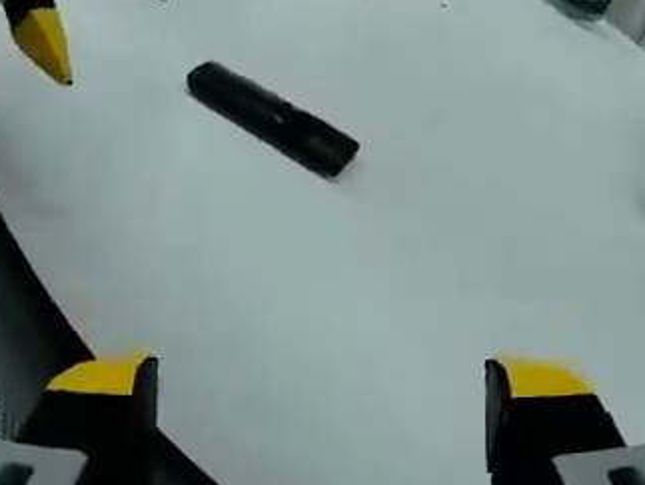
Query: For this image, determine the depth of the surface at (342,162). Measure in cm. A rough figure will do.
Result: The depth is 30 cm.
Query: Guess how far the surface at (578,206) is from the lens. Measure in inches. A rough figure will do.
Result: I'd estimate 14 in.
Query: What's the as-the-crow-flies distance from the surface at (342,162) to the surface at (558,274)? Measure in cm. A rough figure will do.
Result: My estimate is 20 cm.
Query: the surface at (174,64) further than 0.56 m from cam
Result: nope
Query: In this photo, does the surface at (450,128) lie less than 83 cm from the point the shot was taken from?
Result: yep
